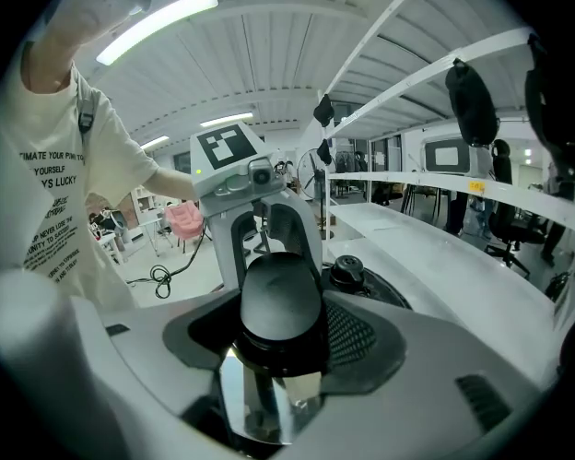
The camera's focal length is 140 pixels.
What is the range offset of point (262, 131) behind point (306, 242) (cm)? Around 385.0 cm.
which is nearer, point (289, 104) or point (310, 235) Point (310, 235).
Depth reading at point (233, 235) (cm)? Around 13.6 cm.
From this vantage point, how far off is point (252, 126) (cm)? Around 388.0 cm.
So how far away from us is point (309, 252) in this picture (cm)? Around 14.2 cm.
